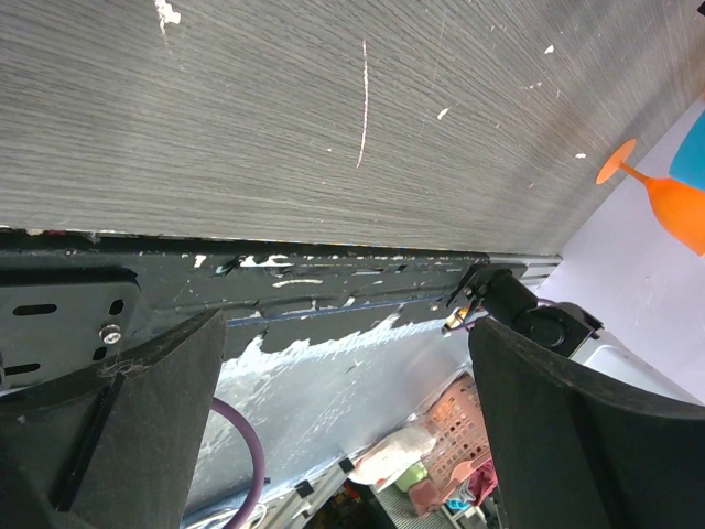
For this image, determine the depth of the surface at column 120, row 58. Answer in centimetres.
15.3
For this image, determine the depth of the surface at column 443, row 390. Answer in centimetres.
98.3
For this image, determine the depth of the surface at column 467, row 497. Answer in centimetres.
96.8
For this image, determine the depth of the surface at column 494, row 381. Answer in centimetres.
12.2
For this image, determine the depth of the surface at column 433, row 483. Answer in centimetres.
100.7
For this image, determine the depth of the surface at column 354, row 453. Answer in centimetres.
84.8
